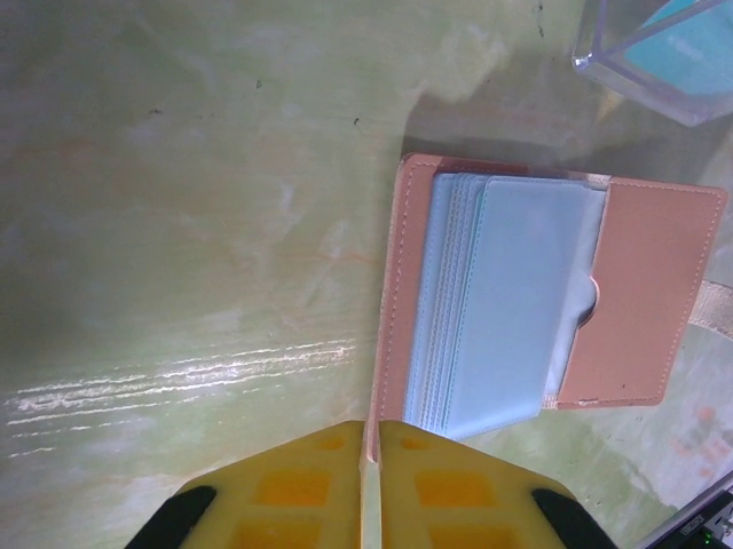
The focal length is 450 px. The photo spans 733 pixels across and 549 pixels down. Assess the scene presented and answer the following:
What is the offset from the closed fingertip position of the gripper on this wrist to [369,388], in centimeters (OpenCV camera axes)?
(0.0, 0.9, 6.0)

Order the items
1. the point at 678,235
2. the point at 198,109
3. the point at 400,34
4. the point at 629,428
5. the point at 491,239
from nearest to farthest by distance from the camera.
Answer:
the point at 198,109, the point at 400,34, the point at 491,239, the point at 678,235, the point at 629,428

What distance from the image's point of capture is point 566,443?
0.809 ft

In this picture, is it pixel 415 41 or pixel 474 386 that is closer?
pixel 415 41

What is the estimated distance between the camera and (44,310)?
0.096 metres

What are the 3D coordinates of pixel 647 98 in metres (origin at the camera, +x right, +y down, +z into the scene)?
(0.124, -0.077, 0.196)

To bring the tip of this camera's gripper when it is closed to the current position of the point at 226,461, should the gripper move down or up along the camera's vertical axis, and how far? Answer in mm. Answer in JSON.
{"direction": "down", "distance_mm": 26}

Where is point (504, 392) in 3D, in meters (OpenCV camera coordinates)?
(0.052, 0.045, 0.169)

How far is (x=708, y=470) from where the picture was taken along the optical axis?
1.383 ft

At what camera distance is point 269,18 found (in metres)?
0.104

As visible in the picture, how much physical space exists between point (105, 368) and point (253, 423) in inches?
1.77

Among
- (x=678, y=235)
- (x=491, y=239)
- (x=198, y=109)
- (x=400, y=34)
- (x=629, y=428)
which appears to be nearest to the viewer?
(x=198, y=109)

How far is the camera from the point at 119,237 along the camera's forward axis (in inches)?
3.95

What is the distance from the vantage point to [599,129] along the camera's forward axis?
0.183 meters

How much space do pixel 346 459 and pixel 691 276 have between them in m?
0.194

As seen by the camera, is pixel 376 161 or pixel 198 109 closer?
pixel 198 109

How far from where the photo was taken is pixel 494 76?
0.146 m

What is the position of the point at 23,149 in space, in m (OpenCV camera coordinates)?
(-0.067, -0.024, 0.087)

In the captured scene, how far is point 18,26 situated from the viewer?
0.082 m

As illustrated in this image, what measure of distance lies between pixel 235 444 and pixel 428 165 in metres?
0.100

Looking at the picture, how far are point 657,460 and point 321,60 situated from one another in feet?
1.235

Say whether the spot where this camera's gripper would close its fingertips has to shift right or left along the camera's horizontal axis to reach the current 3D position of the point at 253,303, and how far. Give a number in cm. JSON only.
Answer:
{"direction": "left", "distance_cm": 3.2}

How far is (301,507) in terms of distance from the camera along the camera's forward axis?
0.198 feet

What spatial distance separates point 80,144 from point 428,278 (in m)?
0.096

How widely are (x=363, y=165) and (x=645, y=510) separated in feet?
1.265

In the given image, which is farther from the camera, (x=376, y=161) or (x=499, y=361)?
(x=499, y=361)

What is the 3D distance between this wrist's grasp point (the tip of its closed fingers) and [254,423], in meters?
0.054
